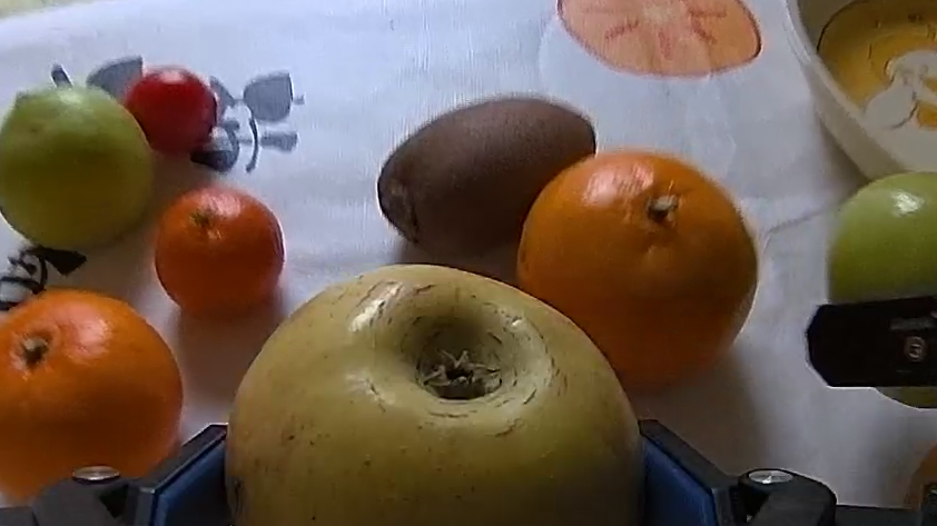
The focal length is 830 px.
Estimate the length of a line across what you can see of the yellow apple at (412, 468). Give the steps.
Real size ≈ 6.2 cm
Opposite edges: (225, 468), (642, 468)
Size in the image = 642 - 225 = 417 px
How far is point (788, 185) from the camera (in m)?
0.258
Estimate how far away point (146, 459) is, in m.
0.186
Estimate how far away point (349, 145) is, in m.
0.279
